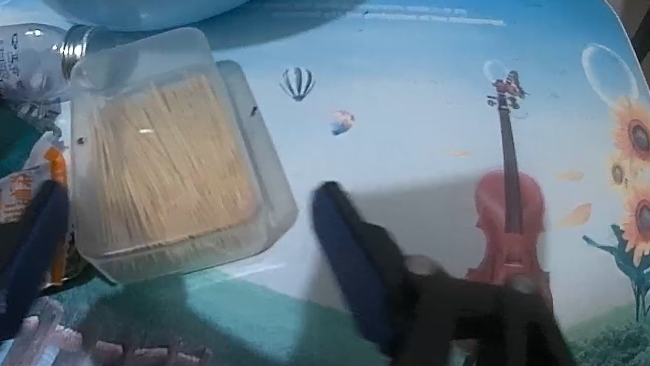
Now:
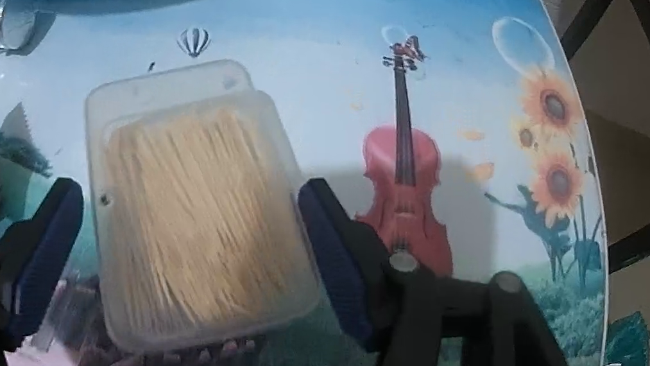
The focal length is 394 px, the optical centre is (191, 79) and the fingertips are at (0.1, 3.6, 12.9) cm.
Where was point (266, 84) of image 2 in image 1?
[374, 130]
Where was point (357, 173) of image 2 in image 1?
[470, 224]
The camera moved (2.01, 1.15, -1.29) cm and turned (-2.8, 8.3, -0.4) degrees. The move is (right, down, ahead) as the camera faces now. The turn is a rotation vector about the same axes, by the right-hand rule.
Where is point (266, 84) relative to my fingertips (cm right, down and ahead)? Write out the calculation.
Same point in image 1: (374, 130)
Lens distortion: too large to triangulate
Estimated depth: about 17.0 cm
Right of the camera = (x - centre x) * depth / focal length = (266 - 191) * 17.0 / 394 = 3.2 cm
Down from the camera = (y - centre y) * depth / focal length = (84 - 79) * 17.0 / 394 = 0.2 cm
From the fingertips = (right, down, depth) - fingertips = (3.2, 0.2, 17.0) - (0.1, 3.6, 12.9) = (3.1, -3.4, 4.1) cm
Would the fingertips close on that exact spot? no
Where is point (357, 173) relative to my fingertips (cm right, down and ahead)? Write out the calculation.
Same point in image 1: (470, 224)
Lens distortion: too large to triangulate
Estimated depth: about 13.9 cm
Right of the camera: about 6.4 cm
Down from the camera: about 3.6 cm
From the fingertips = (right, down, depth) - fingertips = (6.4, 3.6, 13.9) - (0.1, 3.6, 12.9) = (6.3, 0.0, 1.0) cm
Would the fingertips close on that exact spot? no
